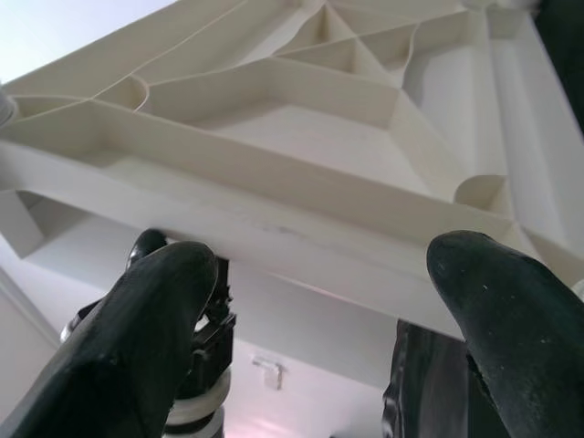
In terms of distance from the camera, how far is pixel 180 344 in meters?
0.073

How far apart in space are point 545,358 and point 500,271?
0.019 m

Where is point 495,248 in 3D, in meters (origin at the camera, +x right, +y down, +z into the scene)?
(0.048, 0.008, 0.084)

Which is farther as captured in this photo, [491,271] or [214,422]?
[214,422]

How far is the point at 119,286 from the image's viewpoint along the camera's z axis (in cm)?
7.4

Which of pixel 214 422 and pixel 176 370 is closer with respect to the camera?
pixel 176 370

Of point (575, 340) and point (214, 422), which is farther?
point (214, 422)

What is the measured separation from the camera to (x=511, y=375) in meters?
0.067

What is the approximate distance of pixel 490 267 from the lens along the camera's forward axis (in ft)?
0.257

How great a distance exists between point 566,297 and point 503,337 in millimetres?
13

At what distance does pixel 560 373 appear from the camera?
0.058 metres

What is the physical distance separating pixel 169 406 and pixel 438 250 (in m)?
0.076

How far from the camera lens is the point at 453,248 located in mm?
93

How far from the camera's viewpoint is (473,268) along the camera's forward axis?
3.26 inches

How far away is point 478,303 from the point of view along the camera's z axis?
0.258 feet

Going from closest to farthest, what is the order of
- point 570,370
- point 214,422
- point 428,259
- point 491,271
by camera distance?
point 570,370 < point 491,271 < point 428,259 < point 214,422

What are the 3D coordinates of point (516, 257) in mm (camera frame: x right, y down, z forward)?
(49, 9, 79)

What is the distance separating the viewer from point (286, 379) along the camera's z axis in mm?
884

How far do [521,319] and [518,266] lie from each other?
0.042 ft

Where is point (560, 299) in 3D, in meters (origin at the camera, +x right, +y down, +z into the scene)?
(0.049, 0.015, 0.065)

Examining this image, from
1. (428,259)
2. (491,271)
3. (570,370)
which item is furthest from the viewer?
(428,259)
